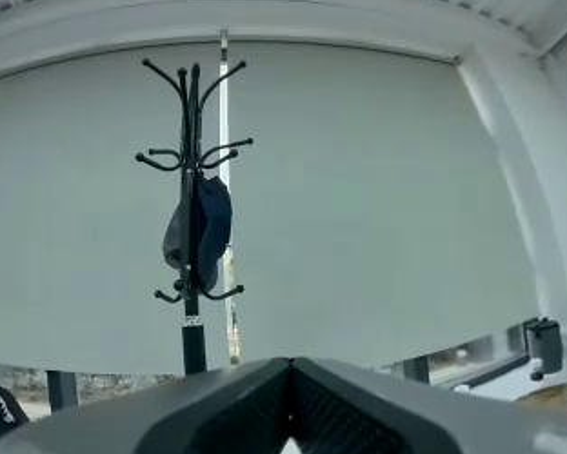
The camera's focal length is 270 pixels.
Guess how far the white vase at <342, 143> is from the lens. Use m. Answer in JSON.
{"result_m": null}

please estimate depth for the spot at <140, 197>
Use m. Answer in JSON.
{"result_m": 1.14}

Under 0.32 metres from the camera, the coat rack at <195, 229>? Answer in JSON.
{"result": false}

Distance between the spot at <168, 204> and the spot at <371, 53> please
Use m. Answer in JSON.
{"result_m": 1.57}

